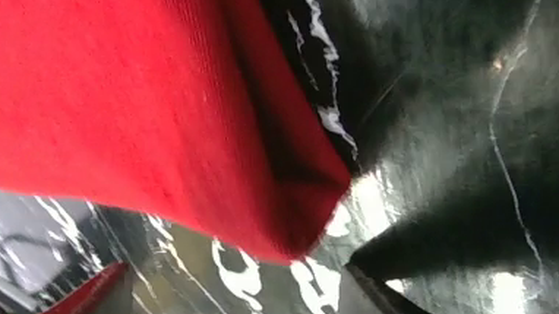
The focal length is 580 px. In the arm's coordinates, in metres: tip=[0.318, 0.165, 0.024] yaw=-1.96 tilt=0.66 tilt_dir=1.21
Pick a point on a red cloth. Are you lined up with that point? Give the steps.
Red cloth: at (46, 9)
Going straight down, the gripper lands at: (277, 229)
Error right in the picture ≈ -0.059 m
Error up in the picture ≈ 0.054 m
Picture right, in the arm's axes = (cos(yaw), sin(yaw)) = (cos(-1.96), sin(-1.96)) = (-0.379, -0.925)
Picture up, in the arm's axes = (-sin(yaw), cos(yaw)) = (0.925, -0.379)
Move = error right * picture right + error up * picture up = -0.059 * (-0.379, -0.925) + 0.054 * (0.925, -0.379) = (0.072, 0.034) m
New position = tip + move = (0.318, 0.165) + (0.072, 0.034) = (0.390, 0.199) m
Length of the move = sqrt(0.072^2 + 0.034^2) = 0.080 m
Lined up (within 0.02 m)? 0.080 >= 0.02, so no
